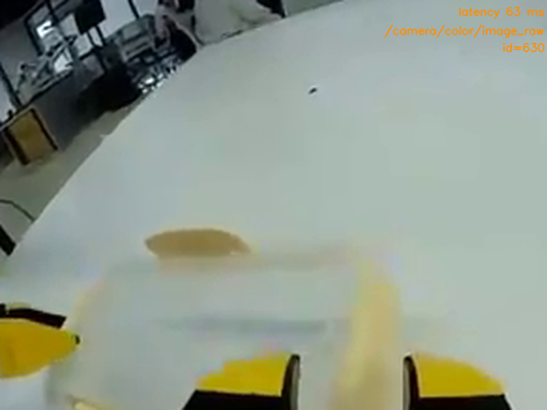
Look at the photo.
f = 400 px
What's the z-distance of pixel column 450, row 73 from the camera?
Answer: Around 38.6 cm.
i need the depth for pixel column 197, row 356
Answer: Around 23.5 cm.
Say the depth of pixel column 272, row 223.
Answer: Around 32.8 cm.
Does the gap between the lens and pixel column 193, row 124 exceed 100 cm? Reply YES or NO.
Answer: NO.
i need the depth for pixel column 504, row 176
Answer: Around 24.8 cm.
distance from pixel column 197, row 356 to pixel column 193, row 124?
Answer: Around 42.6 cm.
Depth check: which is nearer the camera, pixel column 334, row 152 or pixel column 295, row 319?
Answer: Pixel column 295, row 319.
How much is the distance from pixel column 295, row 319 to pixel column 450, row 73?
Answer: Around 32.1 cm.
